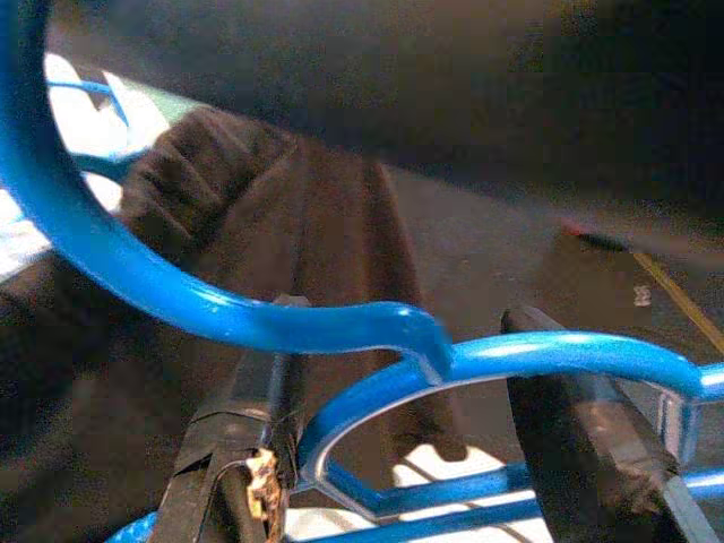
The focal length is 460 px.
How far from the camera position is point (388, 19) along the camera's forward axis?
0.070 metres

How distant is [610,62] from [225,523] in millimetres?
80

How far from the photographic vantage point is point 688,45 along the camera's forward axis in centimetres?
4.4

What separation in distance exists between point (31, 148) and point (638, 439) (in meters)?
0.095

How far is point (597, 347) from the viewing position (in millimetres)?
79

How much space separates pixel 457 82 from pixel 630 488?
72 mm

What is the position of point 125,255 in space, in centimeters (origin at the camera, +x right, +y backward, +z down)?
(-3.4, -6.6, -0.2)

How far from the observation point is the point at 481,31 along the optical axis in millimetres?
67

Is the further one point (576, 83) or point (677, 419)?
point (677, 419)

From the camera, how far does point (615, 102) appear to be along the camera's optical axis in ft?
0.213

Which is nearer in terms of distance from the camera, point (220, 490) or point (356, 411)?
point (220, 490)

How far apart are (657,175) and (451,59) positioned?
4.7 centimetres

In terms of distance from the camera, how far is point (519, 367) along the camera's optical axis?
0.073m

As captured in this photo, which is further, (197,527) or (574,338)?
(574,338)

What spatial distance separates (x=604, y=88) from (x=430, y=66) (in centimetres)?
3.2

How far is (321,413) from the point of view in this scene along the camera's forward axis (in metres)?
0.085

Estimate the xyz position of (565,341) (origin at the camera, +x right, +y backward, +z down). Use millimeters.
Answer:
(34, -77, 12)

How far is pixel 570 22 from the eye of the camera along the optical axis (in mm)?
65

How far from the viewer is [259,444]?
6.3 cm

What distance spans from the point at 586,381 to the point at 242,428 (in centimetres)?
5.4

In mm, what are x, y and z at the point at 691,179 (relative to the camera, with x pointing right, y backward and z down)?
(63, -88, -17)
